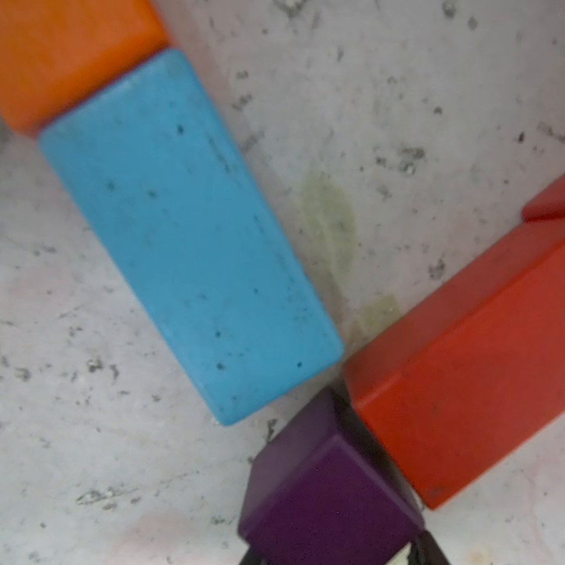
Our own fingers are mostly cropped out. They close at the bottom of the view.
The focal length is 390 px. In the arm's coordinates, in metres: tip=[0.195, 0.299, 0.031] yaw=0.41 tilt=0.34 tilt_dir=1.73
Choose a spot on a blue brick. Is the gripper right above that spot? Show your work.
Blue brick: pixel (184, 234)
Where the gripper would land: (341, 557)
Gap right in the picture ≈ -0.030 m
Gap up in the picture ≈ 0.070 m
Picture right, in the arm's axes = (cos(yaw), sin(yaw)) = (cos(0.41), sin(0.41)) = (0.917, 0.399)
Picture up, in the arm's axes = (-sin(yaw), cos(yaw)) = (-0.399, 0.917)
Move = gap right × picture right + gap up × picture up = -0.030 × (0.917, 0.399) + 0.070 × (-0.399, 0.917) = (-0.055, 0.052) m
Target = tip + move = (0.195, 0.299) + (-0.055, 0.052) = (0.140, 0.351) m
Length of the move = √((-0.055)² + 0.052²) = 0.076 m
Lined up (within 0.02 m)? 0.076 ≥ 0.02, so no
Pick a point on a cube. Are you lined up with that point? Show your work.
Cube: pixel (329, 510)
Where the gripper would land: (341, 557)
Gap right in the picture ≈ -0.004 m
Gap up in the picture ≈ 0.019 m
Picture right, in the arm's axes = (cos(yaw), sin(yaw)) = (cos(0.41), sin(0.41)) = (0.917, 0.399)
Picture up, in the arm's axes = (-sin(yaw), cos(yaw)) = (-0.399, 0.917)
Move = gap right × picture right + gap up × picture up = -0.004 × (0.917, 0.399) + 0.019 × (-0.399, 0.917) = (-0.011, 0.016) m
Target = tip + move = (0.195, 0.299) + (-0.011, 0.016) = (0.184, 0.315) m
Length of the move = √((-0.011)² + 0.016²) = 0.019 m
Lined up (within 0.02 m)? 0.019 < 0.02, so yes
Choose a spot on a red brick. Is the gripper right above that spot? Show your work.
Red brick: pixel (499, 366)
Where the gripper would land: (341, 557)
Gap right in the picture ≈ 0.030 m
Gap up in the picture ≈ 0.047 m
Picture right, in the arm's axes = (cos(yaw), sin(yaw)) = (cos(0.41), sin(0.41)) = (0.917, 0.399)
Picture up, in the arm's axes = (-sin(yaw), cos(yaw)) = (-0.399, 0.917)
Move = gap right × picture right + gap up × picture up = 0.030 × (0.917, 0.399) + 0.047 × (-0.399, 0.917) = (0.009, 0.055) m
Target = tip + move = (0.195, 0.299) + (0.009, 0.055) = (0.204, 0.354) m
Length of the move = √(0.009² + 0.055²) = 0.056 m
Lined up (within 0.02 m)? 0.056 ≥ 0.02, so no
